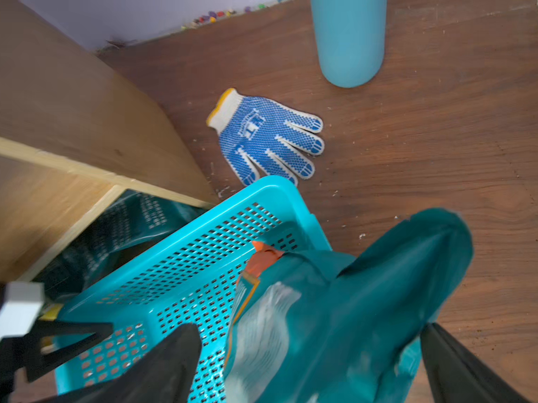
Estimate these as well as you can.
Input: Counting items across the picture from one side, which side, right or left, should you count from for the blue vase at pixel (349, 43) to be counted after the blue glove at pixel (267, 138)?
(a) right
(b) left
Output: (b)
Input: Would the blue glove at pixel (267, 138) survive a crop that discards everything to the left of the gripper?
(a) no
(b) yes
Output: (a)
